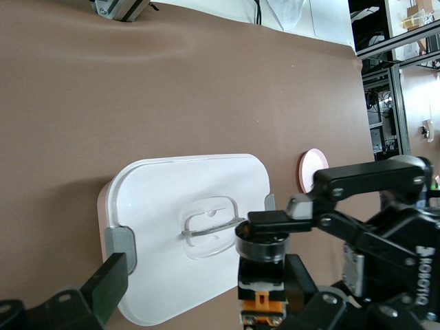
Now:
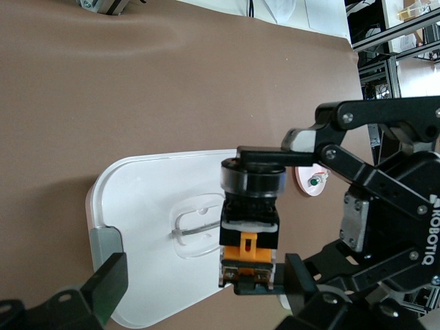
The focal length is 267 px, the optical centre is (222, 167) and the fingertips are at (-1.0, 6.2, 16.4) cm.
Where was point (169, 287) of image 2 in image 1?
[179, 286]
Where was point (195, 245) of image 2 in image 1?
[203, 246]
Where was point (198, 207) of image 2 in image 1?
[207, 210]
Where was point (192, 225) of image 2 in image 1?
[201, 226]
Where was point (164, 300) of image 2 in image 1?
[174, 298]
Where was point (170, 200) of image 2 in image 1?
[180, 202]
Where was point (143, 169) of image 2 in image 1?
[155, 172]
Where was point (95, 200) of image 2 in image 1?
[110, 201]
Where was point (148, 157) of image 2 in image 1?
[159, 160]
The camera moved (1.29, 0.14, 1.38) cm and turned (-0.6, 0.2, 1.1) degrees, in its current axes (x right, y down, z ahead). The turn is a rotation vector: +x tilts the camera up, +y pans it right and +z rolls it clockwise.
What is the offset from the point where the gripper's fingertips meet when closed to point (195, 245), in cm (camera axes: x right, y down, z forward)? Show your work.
Match in image 1: (203, 246)
Lens distortion: small
Without the rotation = (203, 246) rotated by (0.6, -0.2, -1.1) degrees = (204, 243)
Shift in x = 204 − 195 = 9 px, too small to triangulate
Depth ≈ 42.0 cm
Right of the camera = (x − centre x) × depth / focal length = (195 − 222) × 42.0 / 267 = -4.2 cm
Down from the camera = (y − centre y) × depth / focal length = (245 − 167) × 42.0 / 267 = 12.3 cm
Offset = (right, down, depth) − fingertips = (-4.2, 12.3, 42.0) − (-1.0, 6.2, 16.4) = (-3.2, 6.1, 25.6) cm
Between the fingers? no
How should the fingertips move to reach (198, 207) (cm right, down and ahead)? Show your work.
Match in image 1: (207, 210)
Lens distortion: small
Without the rotation = (207, 210) rotated by (0.6, -0.2, -1.1) degrees = (207, 207)
Shift in x = 207 − 198 = 9 px, too small to triangulate
Depth ≈ 43.0 cm
Right of the camera = (x − centre x) × depth / focal length = (198 − 222) × 43.0 / 267 = -3.9 cm
Down from the camera = (y − centre y) × depth / focal length = (207 − 167) × 43.0 / 267 = 6.4 cm
Offset = (right, down, depth) − fingertips = (-3.9, 6.4, 43.0) − (-1.0, 6.2, 16.4) = (-2.9, 0.2, 26.6) cm
Between the fingers? no
